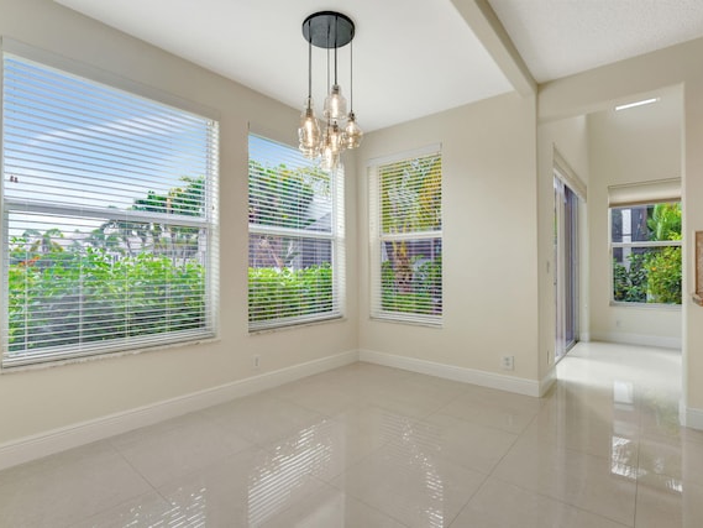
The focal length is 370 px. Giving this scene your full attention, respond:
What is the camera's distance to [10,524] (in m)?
1.58

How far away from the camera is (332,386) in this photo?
357 cm

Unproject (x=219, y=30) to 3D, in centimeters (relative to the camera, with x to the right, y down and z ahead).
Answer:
(-92, -163, 252)

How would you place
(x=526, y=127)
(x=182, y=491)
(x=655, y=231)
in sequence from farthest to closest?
(x=655, y=231) > (x=526, y=127) > (x=182, y=491)

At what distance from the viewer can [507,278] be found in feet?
11.5

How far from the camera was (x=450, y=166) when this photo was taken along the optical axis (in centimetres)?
385

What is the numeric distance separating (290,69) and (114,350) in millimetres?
2552

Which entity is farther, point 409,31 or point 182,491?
point 409,31

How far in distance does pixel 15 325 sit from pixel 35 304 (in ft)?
0.49

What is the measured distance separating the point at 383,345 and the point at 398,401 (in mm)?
1197

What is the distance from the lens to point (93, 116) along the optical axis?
2.39 m

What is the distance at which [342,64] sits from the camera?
298 cm

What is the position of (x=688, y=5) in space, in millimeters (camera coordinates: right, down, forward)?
(2112, -1620, 2368)

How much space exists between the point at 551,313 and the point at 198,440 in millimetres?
3454

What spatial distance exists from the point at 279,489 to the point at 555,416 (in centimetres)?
220

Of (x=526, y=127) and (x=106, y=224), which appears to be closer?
(x=106, y=224)

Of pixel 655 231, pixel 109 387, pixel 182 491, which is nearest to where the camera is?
pixel 182 491

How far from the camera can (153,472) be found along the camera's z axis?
2019mm

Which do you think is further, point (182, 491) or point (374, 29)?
point (374, 29)

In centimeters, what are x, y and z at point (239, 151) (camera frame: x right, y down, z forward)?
(-101, -101, 324)

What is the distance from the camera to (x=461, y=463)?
2185 mm

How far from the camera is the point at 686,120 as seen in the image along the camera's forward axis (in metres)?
2.76

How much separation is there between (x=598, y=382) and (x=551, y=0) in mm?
3401
